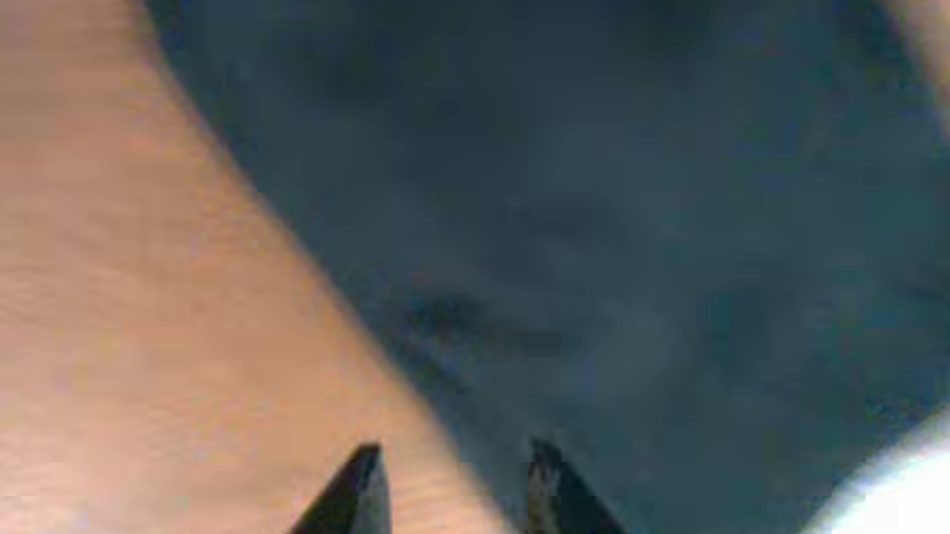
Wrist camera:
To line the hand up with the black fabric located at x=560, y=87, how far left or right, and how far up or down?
33 millimetres to the right, 16 millimetres up.
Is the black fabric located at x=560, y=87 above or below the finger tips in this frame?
Above.
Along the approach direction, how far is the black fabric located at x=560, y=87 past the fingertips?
About 155 millimetres.
